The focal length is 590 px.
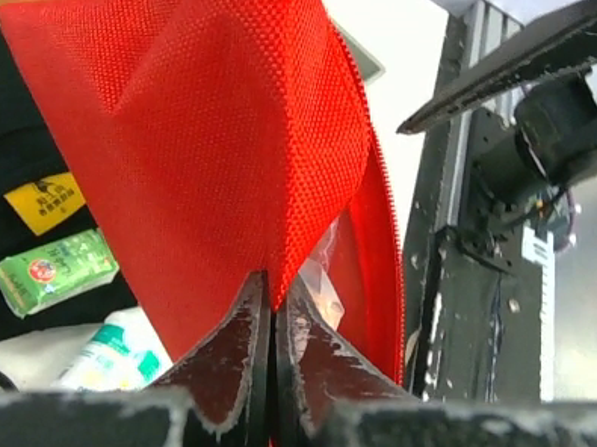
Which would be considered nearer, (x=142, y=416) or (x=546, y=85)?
(x=142, y=416)

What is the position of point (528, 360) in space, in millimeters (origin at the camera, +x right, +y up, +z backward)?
(202, -120, -527)

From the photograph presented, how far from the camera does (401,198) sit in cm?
55.4

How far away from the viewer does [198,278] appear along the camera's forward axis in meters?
0.164

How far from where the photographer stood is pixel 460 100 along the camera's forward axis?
0.206 metres

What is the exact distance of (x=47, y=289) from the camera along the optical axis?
1.099ft

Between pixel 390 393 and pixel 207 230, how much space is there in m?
0.087

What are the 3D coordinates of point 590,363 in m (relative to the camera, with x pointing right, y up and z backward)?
(0.272, -0.130, -0.559)

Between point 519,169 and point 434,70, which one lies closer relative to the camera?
point 519,169

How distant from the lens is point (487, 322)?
0.527 metres

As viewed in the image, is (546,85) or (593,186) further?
(593,186)

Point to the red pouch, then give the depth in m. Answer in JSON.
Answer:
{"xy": [198, 115], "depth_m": 0.138}

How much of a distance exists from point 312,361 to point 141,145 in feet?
0.301

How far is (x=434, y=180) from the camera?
1.960 ft

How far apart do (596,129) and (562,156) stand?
34mm

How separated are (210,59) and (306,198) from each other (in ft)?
0.122

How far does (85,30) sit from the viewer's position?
0.163 m

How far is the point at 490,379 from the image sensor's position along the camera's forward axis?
49.9 cm
